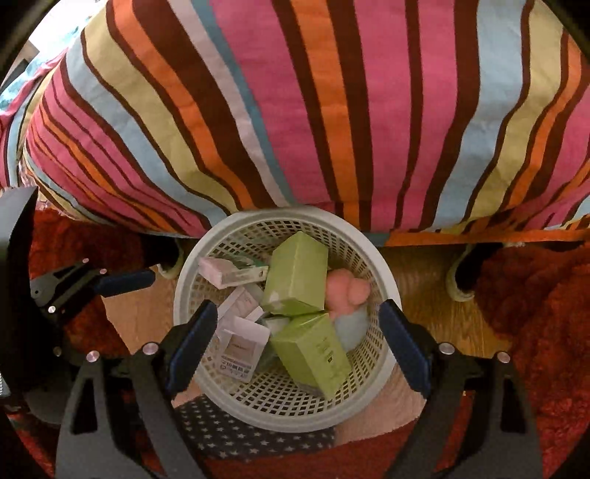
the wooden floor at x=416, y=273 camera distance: 397 millimetres.
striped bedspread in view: Yep.
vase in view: Nope.
